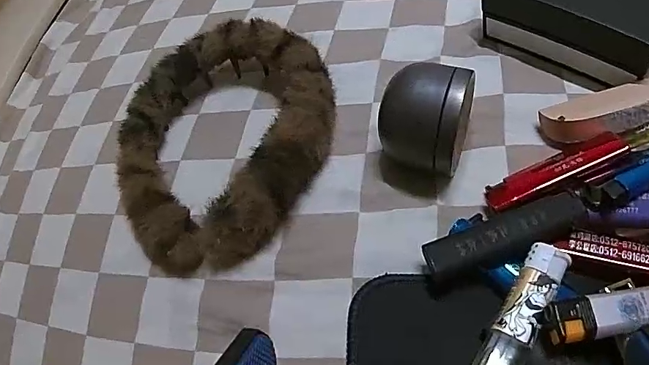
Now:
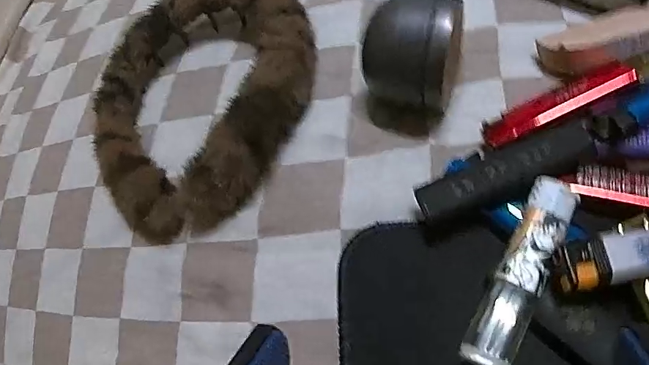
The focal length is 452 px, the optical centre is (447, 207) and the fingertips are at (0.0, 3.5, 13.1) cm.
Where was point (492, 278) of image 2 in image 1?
[489, 330]
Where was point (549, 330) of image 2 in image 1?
out of view
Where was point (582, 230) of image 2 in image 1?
[572, 290]
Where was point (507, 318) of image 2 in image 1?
out of view
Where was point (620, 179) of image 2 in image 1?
[609, 244]
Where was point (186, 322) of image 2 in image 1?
[201, 352]
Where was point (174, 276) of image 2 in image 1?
[191, 308]
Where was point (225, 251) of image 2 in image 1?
[243, 290]
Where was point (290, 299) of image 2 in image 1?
[303, 338]
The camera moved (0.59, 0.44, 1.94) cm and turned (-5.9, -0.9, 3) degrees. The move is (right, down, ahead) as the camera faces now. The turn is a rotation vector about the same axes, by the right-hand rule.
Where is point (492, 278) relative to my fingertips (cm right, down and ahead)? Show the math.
Same point in image 1: (489, 330)
Lens distortion: small
Without the rotation = (489, 330) rotated by (5.9, 0.9, -3) degrees = (500, 279)
Disparity in x = 500 - 492 = 8 px, too small to triangulate
Depth ≈ 16.0 cm
Right of the camera = (x - centre x) · depth / focal length = (492 - 447) · 16.0 / 452 = 1.6 cm
Down from the camera = (y - centre y) · depth / focal length = (278 - 207) · 16.0 / 452 = 2.5 cm
From the fingertips = (right, down, depth) - fingertips = (1.6, 2.5, 16.0) - (0.0, 3.5, 13.1) = (1.6, -1.0, 2.9) cm
If I closed now, would that point be between the fingertips? no
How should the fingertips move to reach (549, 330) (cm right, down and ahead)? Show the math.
Same point in image 1: out of view, so can't triangulate
Depth ≈ 16.1 cm
Right of the camera ≈ 3.8 cm
Down from the camera ≈ 4.6 cm
From the fingertips = (right, down, depth) - fingertips = (3.8, 4.6, 16.1) - (0.0, 3.5, 13.1) = (3.8, 1.1, 3.0) cm
If I closed now, would that point be between the fingertips? no
